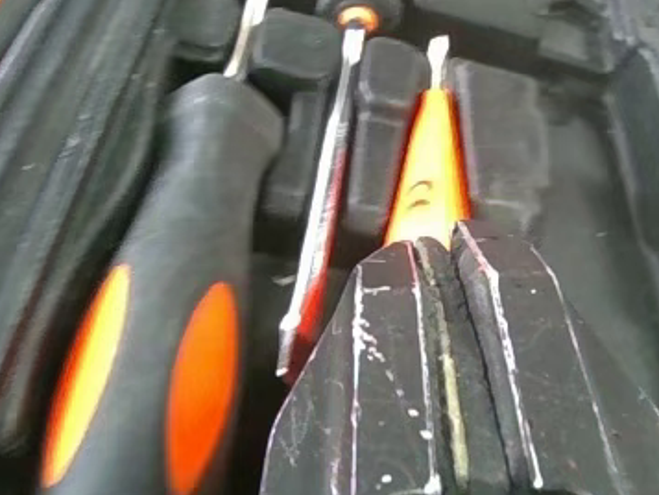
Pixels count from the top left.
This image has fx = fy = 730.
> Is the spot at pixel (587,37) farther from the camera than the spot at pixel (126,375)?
yes
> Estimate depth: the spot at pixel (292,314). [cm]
roughly 12.6 centimeters
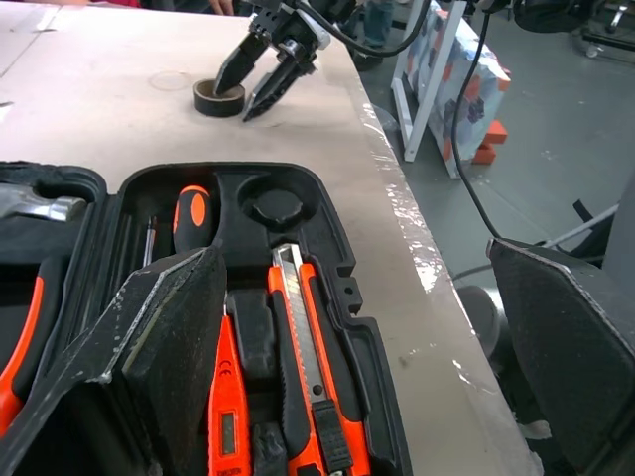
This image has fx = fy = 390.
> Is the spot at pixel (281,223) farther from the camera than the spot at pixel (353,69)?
no
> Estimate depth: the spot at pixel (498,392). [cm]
roughly 21.8 centimeters
